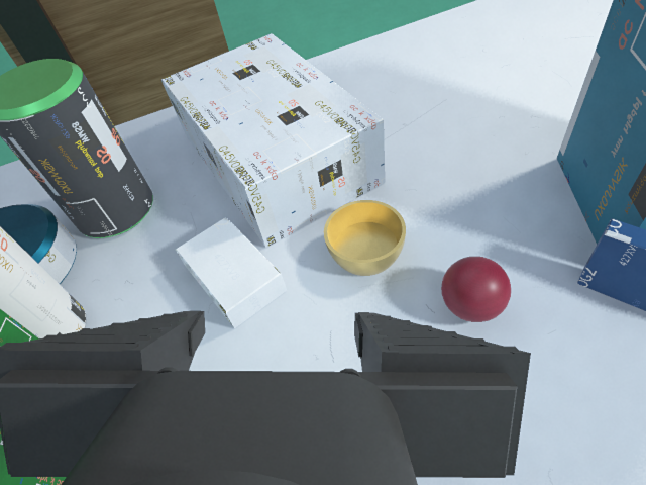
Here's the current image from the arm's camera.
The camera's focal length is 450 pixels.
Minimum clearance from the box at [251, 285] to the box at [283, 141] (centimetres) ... 1 centimeter
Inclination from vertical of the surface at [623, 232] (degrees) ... 89°
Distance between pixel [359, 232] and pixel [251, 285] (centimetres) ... 9 centimeters
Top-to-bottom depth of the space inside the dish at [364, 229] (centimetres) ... 2 centimeters
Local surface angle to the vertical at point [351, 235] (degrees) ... 90°
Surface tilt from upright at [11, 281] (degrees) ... 0°
